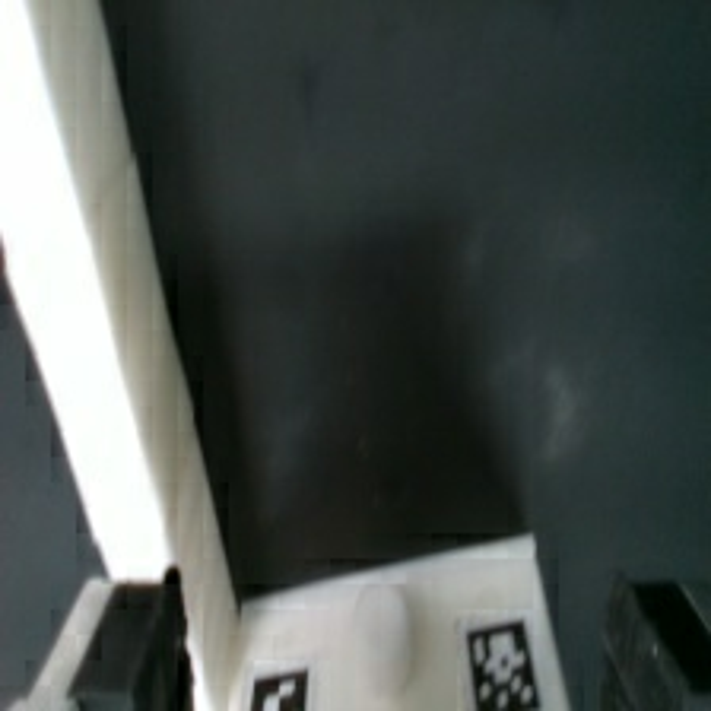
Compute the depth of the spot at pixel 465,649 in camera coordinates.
Roughly 16.9 centimeters.

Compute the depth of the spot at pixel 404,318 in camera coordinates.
Roughly 16.0 centimeters.

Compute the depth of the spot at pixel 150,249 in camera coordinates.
Roughly 14.8 centimeters.

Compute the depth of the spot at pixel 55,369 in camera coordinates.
Roughly 12.5 centimeters.

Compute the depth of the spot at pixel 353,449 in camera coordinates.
Roughly 17.5 centimeters.

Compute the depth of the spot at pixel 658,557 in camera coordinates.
Roughly 19.3 centimeters.

